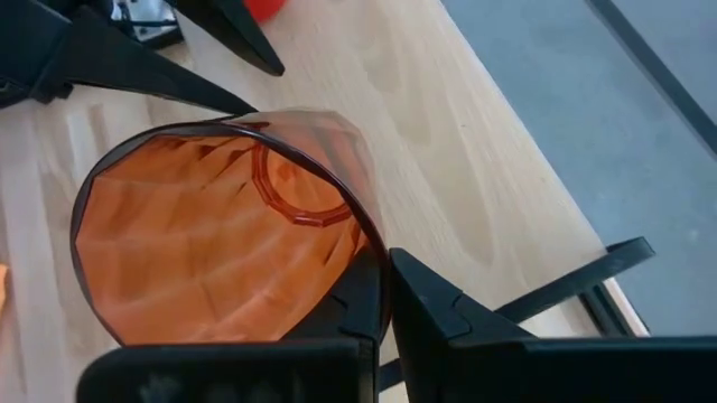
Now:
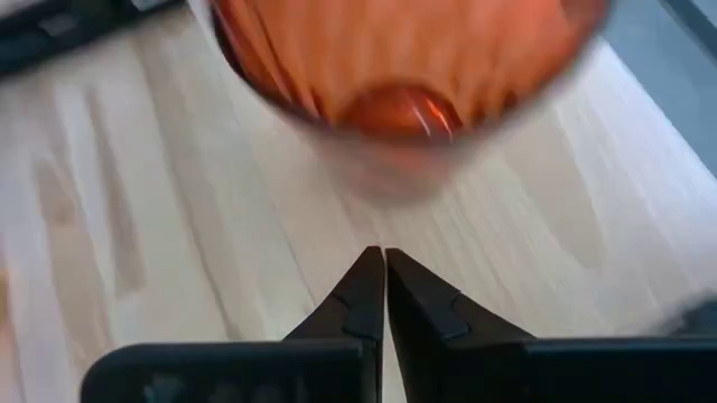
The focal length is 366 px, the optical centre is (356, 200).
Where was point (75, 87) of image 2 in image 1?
[81, 104]
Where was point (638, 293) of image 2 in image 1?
[516, 283]
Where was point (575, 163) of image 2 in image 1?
[478, 189]
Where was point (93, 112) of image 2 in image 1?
[97, 132]
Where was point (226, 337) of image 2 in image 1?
[210, 330]
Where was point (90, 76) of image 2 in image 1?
[96, 100]
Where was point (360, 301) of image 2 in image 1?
on the gripper
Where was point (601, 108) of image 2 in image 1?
[499, 148]
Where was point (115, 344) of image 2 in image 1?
[110, 336]
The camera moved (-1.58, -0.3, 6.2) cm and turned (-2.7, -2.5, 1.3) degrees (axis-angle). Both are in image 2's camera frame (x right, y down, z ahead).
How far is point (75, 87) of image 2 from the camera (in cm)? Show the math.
Match in image 1: (81, 104)
Lens distortion: small
Corrected for the turn = (81, 104) rotated by (2.7, 2.5, -1.3) degrees = (100, 95)
Disparity in x = 100 - 75 = 25 px
Pixels from centre = 100 - 356 = -256 px
Depth = (focal length · move right - pixels from centre · move ahead) / disparity = (366 · (-1.58) - (-256) · 6.2) / 25 = (-578.28 - (-1587.2)) / 25 = 1008.92 / 25 = 40.4 cm
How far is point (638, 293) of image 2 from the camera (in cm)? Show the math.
Match in image 1: (516, 283)
Lens distortion: small
Corrected for the turn = (516, 283) rotated by (2.7, 2.5, -1.3) degrees = (535, 263)
Disparity in x = 535 - 638 = -103 px
Pixels from centre = 535 - 356 = 179 px
Depth = (focal length · move right - pixels from centre · move ahead) / disparity = (366 · (-1.58) - 179 · 6.2) / (-103) = (-578.28 - 1109.8) / (-103) = -1688.08 / (-103) = 16.4 cm
